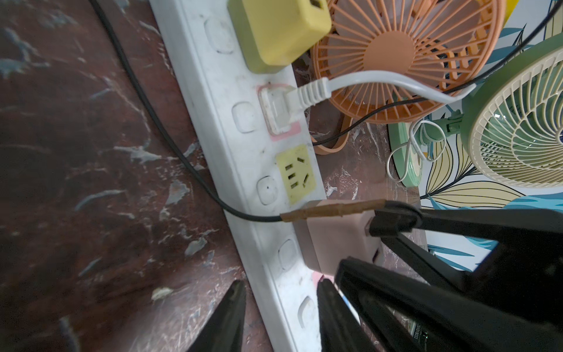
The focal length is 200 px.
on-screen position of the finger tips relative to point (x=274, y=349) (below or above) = Above.
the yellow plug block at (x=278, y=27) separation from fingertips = 118 millimeters.
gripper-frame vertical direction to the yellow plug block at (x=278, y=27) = Up.
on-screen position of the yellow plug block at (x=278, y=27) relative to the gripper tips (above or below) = Above.
